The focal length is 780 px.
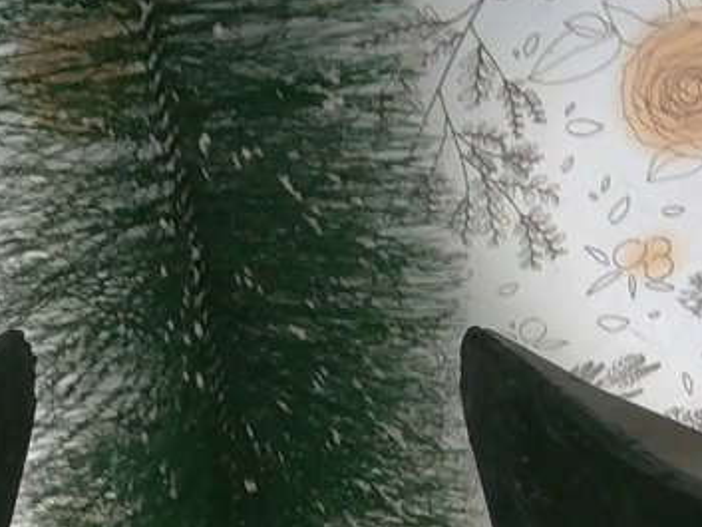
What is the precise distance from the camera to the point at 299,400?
266 millimetres

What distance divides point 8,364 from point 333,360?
144mm

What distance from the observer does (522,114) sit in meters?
0.235

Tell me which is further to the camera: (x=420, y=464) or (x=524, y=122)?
(x=420, y=464)

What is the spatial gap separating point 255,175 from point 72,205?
62 mm

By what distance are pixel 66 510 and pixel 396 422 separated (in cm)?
12.9

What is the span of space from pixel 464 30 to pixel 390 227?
2.44 inches

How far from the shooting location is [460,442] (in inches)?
10.64

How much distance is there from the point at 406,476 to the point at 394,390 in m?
0.033

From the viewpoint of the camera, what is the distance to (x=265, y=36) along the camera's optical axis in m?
0.228

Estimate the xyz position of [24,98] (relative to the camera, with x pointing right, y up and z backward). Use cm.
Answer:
(-10.4, 5.3, -23.6)

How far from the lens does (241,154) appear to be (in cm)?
24.0

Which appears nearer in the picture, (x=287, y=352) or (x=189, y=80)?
(x=189, y=80)

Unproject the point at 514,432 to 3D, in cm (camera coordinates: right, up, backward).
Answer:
(2.5, -2.6, -12.6)

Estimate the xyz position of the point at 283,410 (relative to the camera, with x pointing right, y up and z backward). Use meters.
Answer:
(-0.024, -0.050, -0.267)

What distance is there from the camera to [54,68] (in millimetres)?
233

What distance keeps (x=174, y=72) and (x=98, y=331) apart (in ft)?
0.304

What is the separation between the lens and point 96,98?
236 mm

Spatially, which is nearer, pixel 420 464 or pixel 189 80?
pixel 189 80

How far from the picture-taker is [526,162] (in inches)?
9.41

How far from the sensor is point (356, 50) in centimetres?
23.0
